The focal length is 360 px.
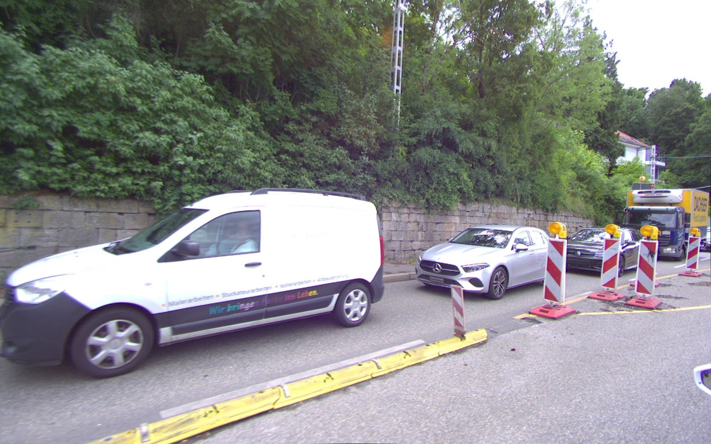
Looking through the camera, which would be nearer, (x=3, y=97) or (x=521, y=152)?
(x=3, y=97)

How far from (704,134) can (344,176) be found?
253ft

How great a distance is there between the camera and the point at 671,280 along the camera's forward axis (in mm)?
10151

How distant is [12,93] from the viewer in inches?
212

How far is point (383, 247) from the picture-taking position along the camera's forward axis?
214 inches

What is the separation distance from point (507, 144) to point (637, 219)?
931cm

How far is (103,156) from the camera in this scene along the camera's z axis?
6.58 meters

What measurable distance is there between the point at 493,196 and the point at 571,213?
326 inches

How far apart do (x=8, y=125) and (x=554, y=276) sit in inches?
357

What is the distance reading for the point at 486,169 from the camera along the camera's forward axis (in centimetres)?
1459

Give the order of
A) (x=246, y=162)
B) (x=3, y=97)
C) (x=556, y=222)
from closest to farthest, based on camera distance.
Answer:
(x=3, y=97)
(x=246, y=162)
(x=556, y=222)

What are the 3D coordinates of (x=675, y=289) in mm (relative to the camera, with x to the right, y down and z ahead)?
(7655, 1495, 8802)

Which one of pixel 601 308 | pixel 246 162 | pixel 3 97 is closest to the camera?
pixel 3 97

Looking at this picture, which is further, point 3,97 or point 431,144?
point 431,144

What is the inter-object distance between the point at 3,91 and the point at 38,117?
48 cm

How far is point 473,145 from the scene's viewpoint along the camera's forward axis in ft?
44.4

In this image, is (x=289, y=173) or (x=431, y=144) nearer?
(x=289, y=173)

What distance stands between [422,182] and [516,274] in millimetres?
4904

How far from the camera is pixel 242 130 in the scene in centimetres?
821

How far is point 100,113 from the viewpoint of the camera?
6.24m

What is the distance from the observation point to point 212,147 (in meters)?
7.53

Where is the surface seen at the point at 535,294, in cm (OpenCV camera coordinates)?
(373, 141, 766)

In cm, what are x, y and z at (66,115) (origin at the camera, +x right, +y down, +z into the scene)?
(-482, -173, 603)
